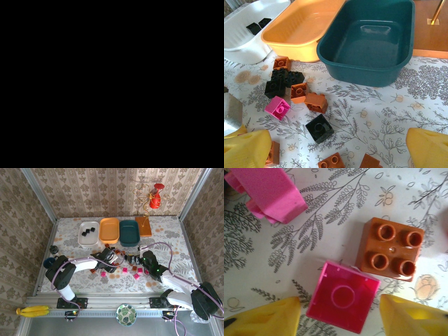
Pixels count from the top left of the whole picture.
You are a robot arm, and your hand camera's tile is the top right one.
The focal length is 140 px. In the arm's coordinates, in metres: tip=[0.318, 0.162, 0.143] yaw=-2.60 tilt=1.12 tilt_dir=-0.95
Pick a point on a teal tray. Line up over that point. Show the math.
Teal tray: at (364, 75)
Going straight down, the gripper lands at: (352, 164)
Error right in the image ≈ 0.033 m
Error up in the image ≈ 0.120 m
Image right, in the arm's axes = (cos(yaw), sin(yaw)) = (cos(-2.60), sin(-2.60)) = (-0.857, -0.516)
Image up, in the arm's axes = (-sin(yaw), cos(yaw)) = (0.516, -0.857)
Move = error right × image right + error up × image up = 0.033 × (-0.857, -0.516) + 0.120 × (0.516, -0.857) = (0.034, -0.120) m
Target = tip + move = (0.318, 0.162) + (0.034, -0.120) = (0.352, 0.042) m
Distance to move = √(0.034² + (-0.120)²) = 0.125 m
Lined up before moving (within 0.02 m)? 0.125 ≥ 0.02, so no
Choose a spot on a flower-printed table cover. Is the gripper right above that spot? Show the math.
Flower-printed table cover: at (420, 91)
Going straight down, the gripper lands at: (352, 164)
Error right in the image ≈ 0.130 m
Error up in the image ≈ 0.108 m
Image right, in the arm's axes = (cos(yaw), sin(yaw)) = (cos(-2.60), sin(-2.60)) = (-0.857, -0.516)
Image up, in the arm's axes = (-sin(yaw), cos(yaw)) = (0.516, -0.857)
Move = error right × image right + error up × image up = 0.130 × (-0.857, -0.516) + 0.108 × (0.516, -0.857) = (-0.056, -0.160) m
Target = tip + move = (0.318, 0.162) + (-0.056, -0.160) = (0.262, 0.002) m
Distance to move = √((-0.056)² + (-0.160)²) = 0.170 m
Lined up (within 0.02 m)? 0.170 ≥ 0.02, so no
